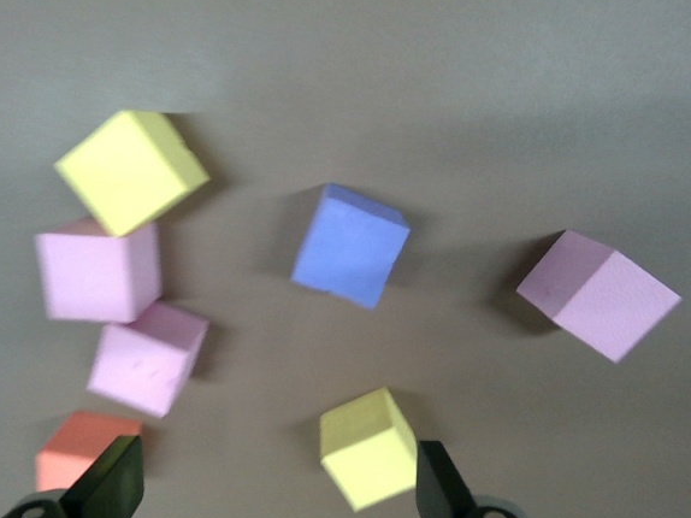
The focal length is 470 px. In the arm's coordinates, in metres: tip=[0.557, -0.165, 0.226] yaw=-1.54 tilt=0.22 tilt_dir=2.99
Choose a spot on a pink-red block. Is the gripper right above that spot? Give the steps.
Pink-red block: pixel (84, 435)
Spot straight below the gripper: (307, 279)
Gap right in the picture ≈ -0.196 m
Gap up in the picture ≈ -0.134 m
Picture right, in the arm's axes = (cos(yaw), sin(yaw)) = (cos(-1.54), sin(-1.54)) = (0.031, -1.000)
Picture up, in the arm's axes = (-sin(yaw), cos(yaw)) = (1.000, 0.031)
Move = gap right × picture right + gap up × picture up = -0.196 × (0.031, -1.000) + (-0.134) × (1.000, 0.031) = (-0.140, 0.192) m
Target = tip + move = (0.557, -0.165) + (-0.140, 0.192) = (0.417, 0.027) m
Length of the move = √((-0.140)² + 0.192²) = 0.238 m
Lined up (within 0.02 m)? 0.238 ≥ 0.02, so no
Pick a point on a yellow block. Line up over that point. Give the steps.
Yellow block: pixel (133, 168)
Spot straight below the gripper: (307, 279)
Gap right in the picture ≈ -0.105 m
Gap up in the picture ≈ 0.093 m
Picture right, in the arm's axes = (cos(yaw), sin(yaw)) = (cos(-1.54), sin(-1.54)) = (0.031, -1.000)
Picture up, in the arm's axes = (-sin(yaw), cos(yaw)) = (1.000, 0.031)
Move = gap right × picture right + gap up × picture up = -0.105 × (0.031, -1.000) + 0.093 × (1.000, 0.031) = (0.090, 0.108) m
Target = tip + move = (0.557, -0.165) + (0.090, 0.108) = (0.647, -0.057) m
Length of the move = √(0.090² + 0.108²) = 0.141 m
Lined up to begin with (within 0.02 m)? 0.141 ≥ 0.02, so no
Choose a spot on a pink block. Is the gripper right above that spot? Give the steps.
Pink block: pixel (101, 276)
Spot straight below the gripper: (307, 279)
Gap right in the picture ≈ -0.140 m
Gap up in the picture ≈ 0.020 m
Picture right, in the arm's axes = (cos(yaw), sin(yaw)) = (cos(-1.54), sin(-1.54)) = (0.031, -1.000)
Picture up, in the arm's axes = (-sin(yaw), cos(yaw)) = (1.000, 0.031)
Move = gap right × picture right + gap up × picture up = -0.140 × (0.031, -1.000) + 0.020 × (1.000, 0.031) = (0.016, 0.141) m
Target = tip + move = (0.557, -0.165) + (0.016, 0.141) = (0.573, -0.024) m
Length of the move = √(0.016² + 0.141²) = 0.142 m
Lined up (within 0.02 m)? 0.142 ≥ 0.02, so no
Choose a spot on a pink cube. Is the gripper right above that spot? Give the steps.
Pink cube: pixel (592, 290)
Spot straight below the gripper: (307, 279)
Gap right in the picture ≈ 0.191 m
Gap up in the picture ≈ 0.011 m (measured in the arm's xy plane; from this camera angle, the point appears below the landing spot)
Picture right, in the arm's axes = (cos(yaw), sin(yaw)) = (cos(-1.54), sin(-1.54)) = (0.031, -1.000)
Picture up, in the arm's axes = (-sin(yaw), cos(yaw)) = (1.000, 0.031)
Move = gap right × picture right + gap up × picture up = 0.191 × (0.031, -1.000) + 0.011 × (1.000, 0.031) = (0.017, -0.191) m
Target = tip + move = (0.557, -0.165) + (0.017, -0.191) = (0.574, -0.356) m
Length of the move = √(0.017² + (-0.191)²) = 0.192 m
Lined up (within 0.02 m)? 0.192 ≥ 0.02, so no
